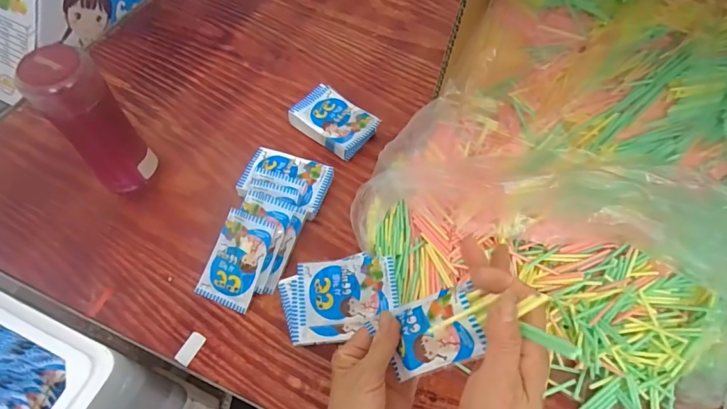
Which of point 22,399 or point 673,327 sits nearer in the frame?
point 673,327

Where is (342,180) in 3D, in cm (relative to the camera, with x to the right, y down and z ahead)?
(-2.8, -3.2, 56.5)

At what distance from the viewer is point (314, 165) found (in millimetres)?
542

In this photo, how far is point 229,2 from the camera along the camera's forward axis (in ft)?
2.483

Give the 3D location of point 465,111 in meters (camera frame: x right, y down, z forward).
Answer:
(0.119, -0.108, 0.491)

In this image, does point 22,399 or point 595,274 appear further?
point 22,399

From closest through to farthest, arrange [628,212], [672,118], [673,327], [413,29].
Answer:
1. [628,212]
2. [673,327]
3. [672,118]
4. [413,29]

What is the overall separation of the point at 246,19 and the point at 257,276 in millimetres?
490

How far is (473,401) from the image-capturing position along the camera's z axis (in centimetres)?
26.8

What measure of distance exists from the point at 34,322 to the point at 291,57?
1.597 feet

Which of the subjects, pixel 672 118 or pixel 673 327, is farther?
pixel 672 118

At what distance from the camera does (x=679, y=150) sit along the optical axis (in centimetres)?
46.8

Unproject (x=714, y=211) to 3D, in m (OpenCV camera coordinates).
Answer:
(0.328, 0.007, 0.395)

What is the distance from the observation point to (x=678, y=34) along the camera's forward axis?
512mm

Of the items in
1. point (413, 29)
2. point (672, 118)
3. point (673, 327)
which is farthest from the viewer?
point (413, 29)

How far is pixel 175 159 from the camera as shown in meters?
0.564

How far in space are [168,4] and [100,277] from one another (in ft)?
1.700

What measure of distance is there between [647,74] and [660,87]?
0.074 ft

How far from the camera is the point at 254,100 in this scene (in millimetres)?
631

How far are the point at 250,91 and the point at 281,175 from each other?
191 mm

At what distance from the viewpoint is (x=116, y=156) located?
0.490 metres

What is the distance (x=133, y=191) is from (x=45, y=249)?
120 mm

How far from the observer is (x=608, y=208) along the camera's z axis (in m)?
0.398
